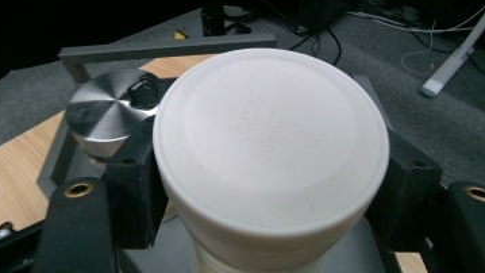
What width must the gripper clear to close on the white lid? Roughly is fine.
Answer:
around 54 mm
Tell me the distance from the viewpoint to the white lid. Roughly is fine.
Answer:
around 67 mm
